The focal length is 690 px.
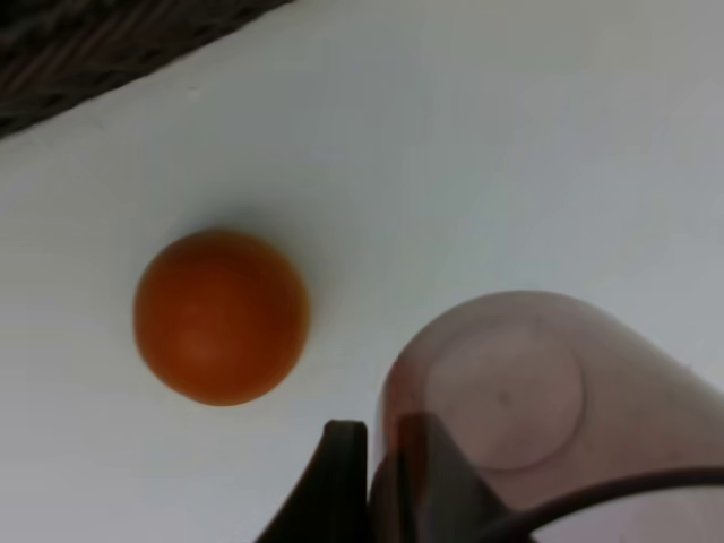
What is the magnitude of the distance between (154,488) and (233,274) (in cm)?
12.6

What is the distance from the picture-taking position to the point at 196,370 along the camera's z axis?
0.867 feet

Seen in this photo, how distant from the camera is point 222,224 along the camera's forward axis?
0.313 metres

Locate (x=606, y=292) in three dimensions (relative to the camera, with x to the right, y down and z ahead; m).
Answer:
(0.111, 0.010, 0.309)

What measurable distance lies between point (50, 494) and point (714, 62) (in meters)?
0.356

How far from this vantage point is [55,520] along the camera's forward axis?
32.6cm

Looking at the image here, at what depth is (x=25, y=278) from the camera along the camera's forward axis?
1.043 ft

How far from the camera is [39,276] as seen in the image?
318 mm

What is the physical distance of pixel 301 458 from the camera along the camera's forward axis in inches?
12.60

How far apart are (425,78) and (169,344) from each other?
0.516 ft

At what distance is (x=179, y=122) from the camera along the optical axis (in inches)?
12.20

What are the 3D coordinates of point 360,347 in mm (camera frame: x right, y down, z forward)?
(1, 36, 315)

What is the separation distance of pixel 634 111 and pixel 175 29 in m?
0.193

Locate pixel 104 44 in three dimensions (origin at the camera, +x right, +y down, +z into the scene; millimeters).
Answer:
(-81, -72, 223)

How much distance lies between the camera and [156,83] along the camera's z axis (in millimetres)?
309

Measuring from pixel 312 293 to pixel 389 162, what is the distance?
0.069 metres

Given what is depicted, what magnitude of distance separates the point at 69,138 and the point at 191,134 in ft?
0.181

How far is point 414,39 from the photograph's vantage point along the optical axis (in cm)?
30.3
